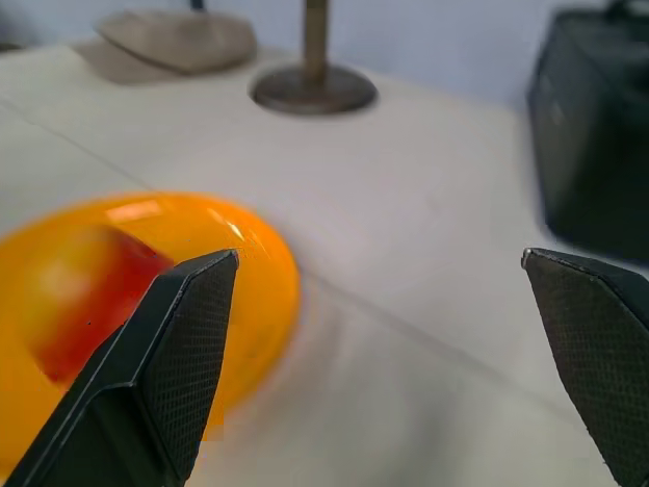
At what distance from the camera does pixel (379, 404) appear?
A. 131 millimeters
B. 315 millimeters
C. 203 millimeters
C
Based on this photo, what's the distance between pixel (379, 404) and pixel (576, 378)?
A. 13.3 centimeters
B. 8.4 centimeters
A
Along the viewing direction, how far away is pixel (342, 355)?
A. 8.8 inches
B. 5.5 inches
A
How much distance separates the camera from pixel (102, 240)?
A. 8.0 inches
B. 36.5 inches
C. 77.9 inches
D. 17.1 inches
A
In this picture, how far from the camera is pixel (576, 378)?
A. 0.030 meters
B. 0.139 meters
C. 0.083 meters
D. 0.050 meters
C
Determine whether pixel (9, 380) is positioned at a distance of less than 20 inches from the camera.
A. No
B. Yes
B
